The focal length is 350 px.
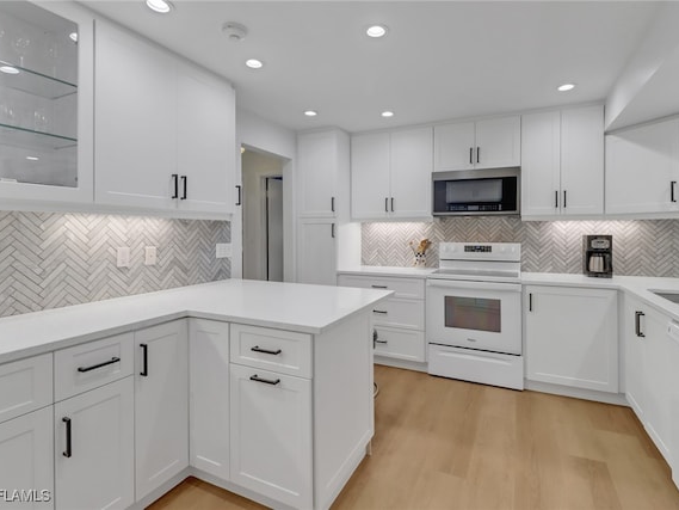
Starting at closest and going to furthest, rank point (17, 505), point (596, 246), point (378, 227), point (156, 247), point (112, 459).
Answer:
point (17, 505) < point (112, 459) < point (156, 247) < point (596, 246) < point (378, 227)

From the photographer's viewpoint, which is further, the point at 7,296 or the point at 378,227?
the point at 378,227

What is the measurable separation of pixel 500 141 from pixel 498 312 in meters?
1.56

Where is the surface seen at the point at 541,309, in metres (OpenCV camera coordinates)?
(1.63, 0.44, 2.81)

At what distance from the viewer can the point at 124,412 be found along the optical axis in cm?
156

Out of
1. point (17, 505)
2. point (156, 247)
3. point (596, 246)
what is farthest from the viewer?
point (596, 246)

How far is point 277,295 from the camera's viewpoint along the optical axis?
2.13 meters

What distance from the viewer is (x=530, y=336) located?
286cm

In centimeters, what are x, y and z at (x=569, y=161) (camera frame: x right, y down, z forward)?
(198, -80, 299)

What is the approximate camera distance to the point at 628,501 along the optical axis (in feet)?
5.49

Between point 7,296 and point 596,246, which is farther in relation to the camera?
point 596,246

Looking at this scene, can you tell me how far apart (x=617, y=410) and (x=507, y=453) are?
1.16m

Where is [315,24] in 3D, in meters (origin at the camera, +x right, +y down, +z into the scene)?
(-0.12, -1.23, 1.89)

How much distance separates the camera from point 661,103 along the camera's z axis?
7.36ft

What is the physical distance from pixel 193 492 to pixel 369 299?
1.31 m

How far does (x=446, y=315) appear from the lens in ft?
10.4

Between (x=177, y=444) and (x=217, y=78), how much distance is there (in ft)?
7.44

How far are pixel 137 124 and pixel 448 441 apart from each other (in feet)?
8.51

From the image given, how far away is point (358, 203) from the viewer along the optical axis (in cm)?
390

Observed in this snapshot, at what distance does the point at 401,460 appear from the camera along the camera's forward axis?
201cm

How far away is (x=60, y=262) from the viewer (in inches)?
74.7

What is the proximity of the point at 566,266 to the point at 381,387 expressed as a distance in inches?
80.7
